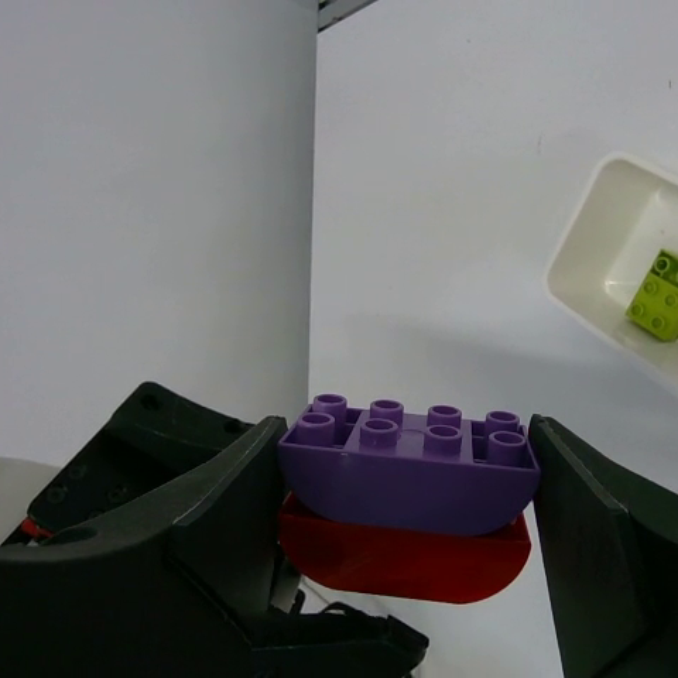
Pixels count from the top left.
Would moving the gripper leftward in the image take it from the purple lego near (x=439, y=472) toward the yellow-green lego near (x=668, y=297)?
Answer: no
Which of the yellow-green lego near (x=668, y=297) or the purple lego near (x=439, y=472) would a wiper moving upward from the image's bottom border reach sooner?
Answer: the purple lego
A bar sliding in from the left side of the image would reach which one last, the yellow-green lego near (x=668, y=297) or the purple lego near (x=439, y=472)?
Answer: the yellow-green lego
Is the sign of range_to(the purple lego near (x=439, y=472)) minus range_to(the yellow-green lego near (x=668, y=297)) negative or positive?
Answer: negative
